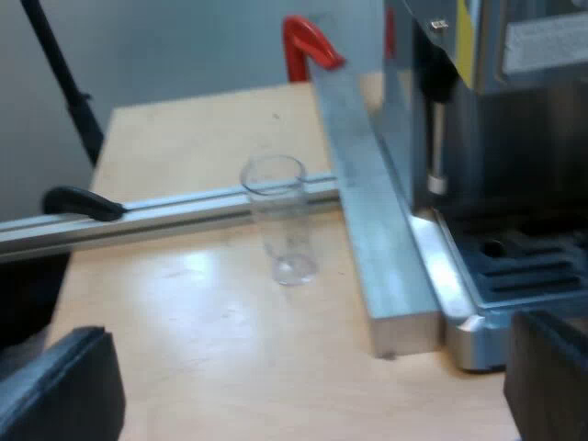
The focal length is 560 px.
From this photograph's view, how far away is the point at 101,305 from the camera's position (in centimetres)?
52.5

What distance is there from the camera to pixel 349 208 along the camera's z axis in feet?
1.662

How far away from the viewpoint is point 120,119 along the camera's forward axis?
2.522 feet

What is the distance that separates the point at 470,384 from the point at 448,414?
0.103 feet

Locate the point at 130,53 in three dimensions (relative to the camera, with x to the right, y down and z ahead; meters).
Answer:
(-0.347, -0.366, 1.136)

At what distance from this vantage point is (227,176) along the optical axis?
0.647m

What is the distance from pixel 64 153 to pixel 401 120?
3.347 feet

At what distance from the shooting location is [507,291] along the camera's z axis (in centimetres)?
41.0

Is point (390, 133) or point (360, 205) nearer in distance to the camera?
point (360, 205)

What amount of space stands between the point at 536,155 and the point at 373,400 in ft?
0.781

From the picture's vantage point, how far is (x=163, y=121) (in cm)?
75.4

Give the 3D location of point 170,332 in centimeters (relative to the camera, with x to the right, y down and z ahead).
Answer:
(-11.5, 8.6, 49.2)

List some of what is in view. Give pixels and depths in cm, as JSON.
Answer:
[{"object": "black clamp handle", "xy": [83, 202], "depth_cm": 56.4}, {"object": "espresso machine", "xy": [496, 110], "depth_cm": 43.0}, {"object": "drip tray", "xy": [528, 266], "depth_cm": 42.5}, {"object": "low metal rail", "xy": [165, 216], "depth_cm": 56.5}, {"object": "thick metal bar", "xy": [372, 229], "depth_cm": 48.2}]

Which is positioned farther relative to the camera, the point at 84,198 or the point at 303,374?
the point at 84,198

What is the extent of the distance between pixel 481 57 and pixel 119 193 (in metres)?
0.478

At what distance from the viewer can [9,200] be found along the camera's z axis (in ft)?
4.402

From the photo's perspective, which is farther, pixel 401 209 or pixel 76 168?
pixel 76 168

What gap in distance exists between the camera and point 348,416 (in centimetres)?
41.5
